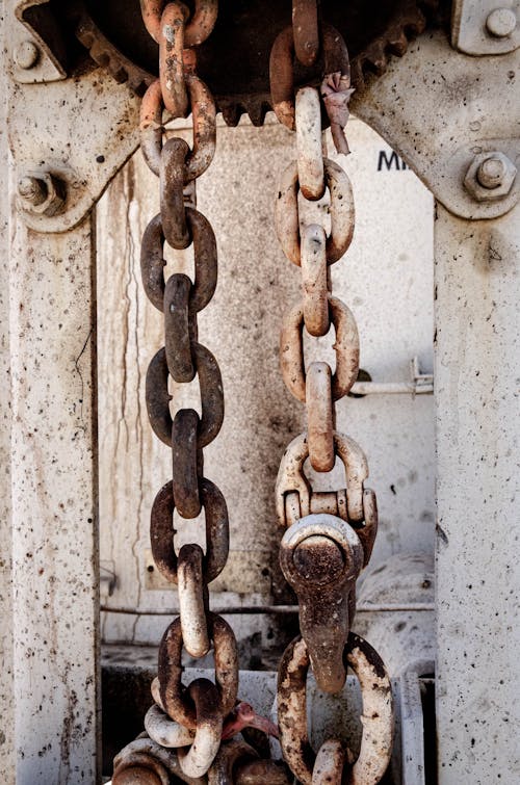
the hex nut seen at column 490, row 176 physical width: 1.2 inches
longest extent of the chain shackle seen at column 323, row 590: 3.8 inches
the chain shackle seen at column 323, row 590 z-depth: 27.7 inches
